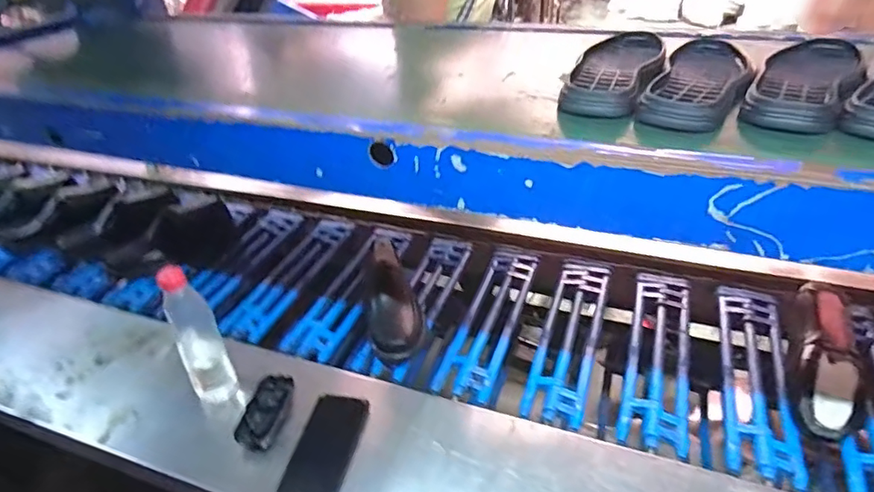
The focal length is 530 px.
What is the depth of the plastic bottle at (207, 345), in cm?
75.3
